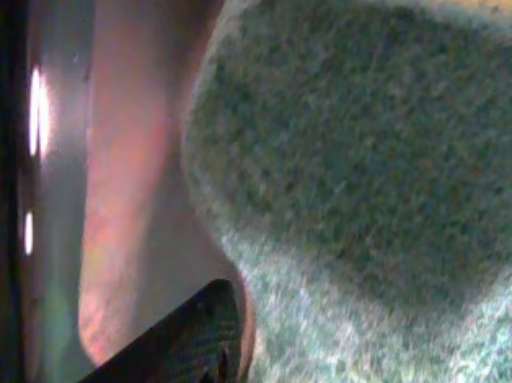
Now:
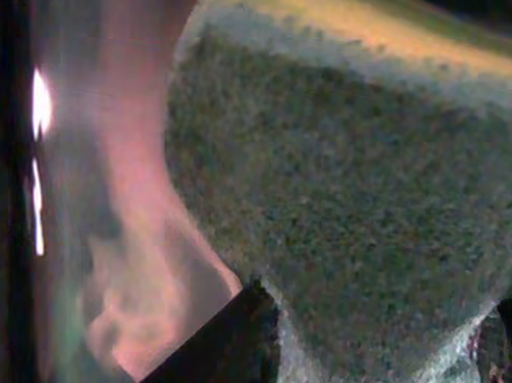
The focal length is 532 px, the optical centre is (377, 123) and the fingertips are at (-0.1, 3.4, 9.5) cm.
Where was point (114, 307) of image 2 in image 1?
[100, 310]
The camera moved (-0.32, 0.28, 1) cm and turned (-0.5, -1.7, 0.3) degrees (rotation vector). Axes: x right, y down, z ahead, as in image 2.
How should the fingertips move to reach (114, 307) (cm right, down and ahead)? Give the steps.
Same point in image 1: (100, 310)
Lens distortion: small
Without the rotation = (100, 310) rotated by (0.5, 1.7, -0.3) degrees = (122, 303)
Disparity in x = 122 - 114 = 8 px, too small to triangulate
Depth ~ 10.8 cm
Right of the camera = (x - centre x) * depth / focal length = (114 - 377) * 10.8 / 532 = -5.3 cm
Down from the camera = (y - centre y) * depth / focal length = (307 - 123) * 10.8 / 532 = 3.7 cm
Offset = (right, down, depth) - fingertips = (-5.3, 3.7, 10.8) - (-0.1, 3.4, 9.5) = (-5.2, 0.3, 1.3) cm
Between the fingers? no
